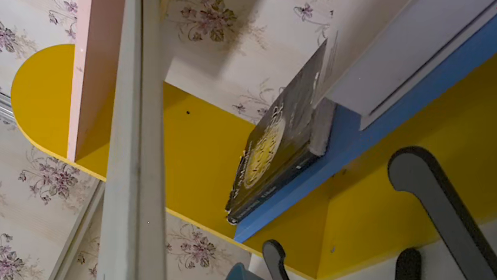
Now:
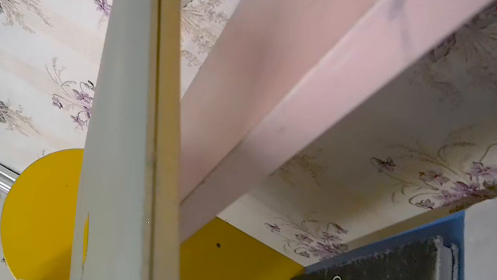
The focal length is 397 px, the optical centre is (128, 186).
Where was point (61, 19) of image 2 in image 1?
out of view
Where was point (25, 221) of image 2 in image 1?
[29, 94]
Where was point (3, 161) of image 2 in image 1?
hidden
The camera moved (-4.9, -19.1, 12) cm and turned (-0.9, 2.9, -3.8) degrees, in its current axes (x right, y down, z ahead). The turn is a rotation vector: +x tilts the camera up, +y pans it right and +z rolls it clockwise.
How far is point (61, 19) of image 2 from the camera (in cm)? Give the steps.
Match in image 1: out of view, so can't triangulate
Estimated depth ≈ 47.2 cm
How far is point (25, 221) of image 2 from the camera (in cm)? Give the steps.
Match in image 1: (29, 94)
Lens distortion: small, but non-square pixels can throw off triangulation
Estimated depth ≈ 48.1 cm
